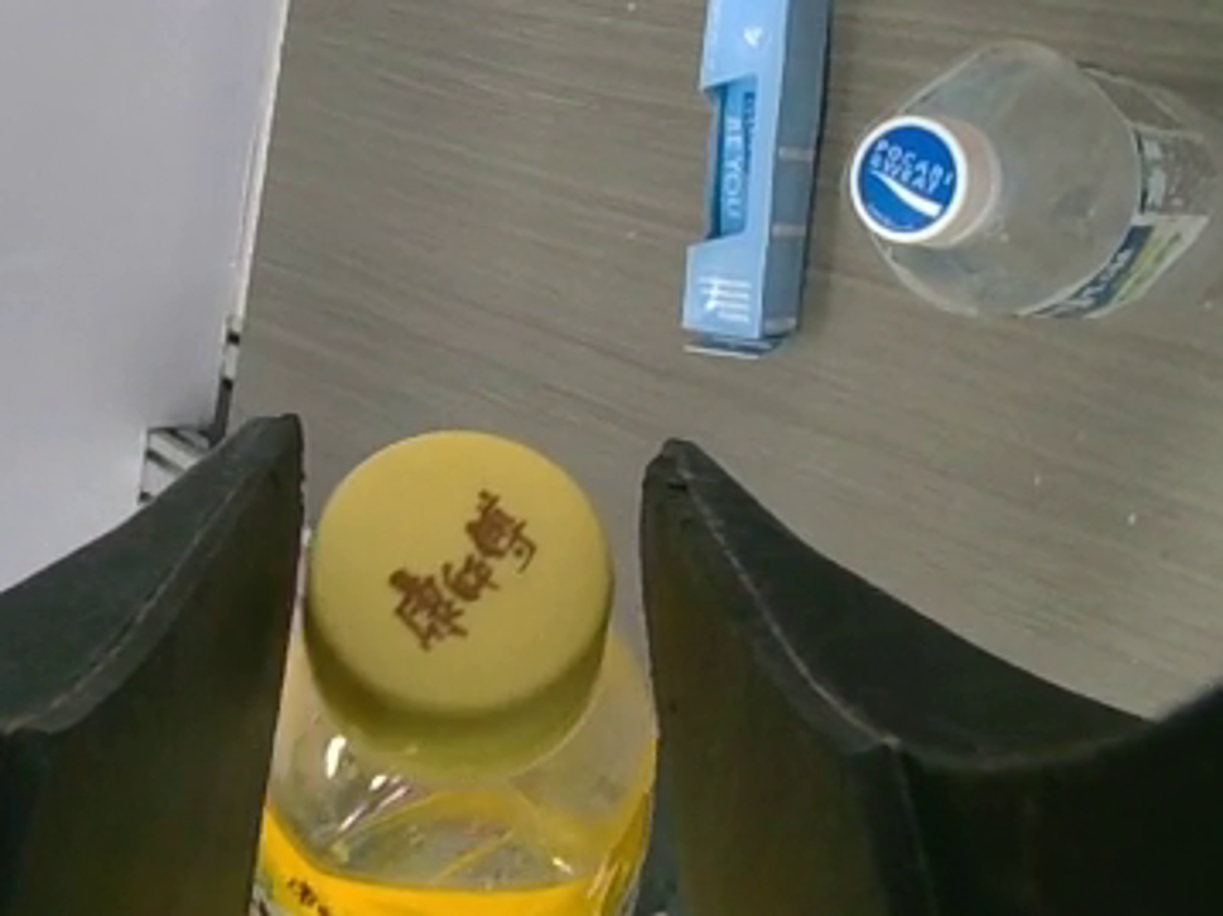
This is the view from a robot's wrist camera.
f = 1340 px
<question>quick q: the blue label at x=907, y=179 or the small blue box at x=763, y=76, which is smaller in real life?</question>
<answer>the blue label</answer>
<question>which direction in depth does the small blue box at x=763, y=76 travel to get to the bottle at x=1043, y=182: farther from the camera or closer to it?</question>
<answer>closer</answer>
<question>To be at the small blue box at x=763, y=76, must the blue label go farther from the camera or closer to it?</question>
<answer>farther</answer>
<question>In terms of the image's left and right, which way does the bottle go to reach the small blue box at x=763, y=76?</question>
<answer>left</answer>
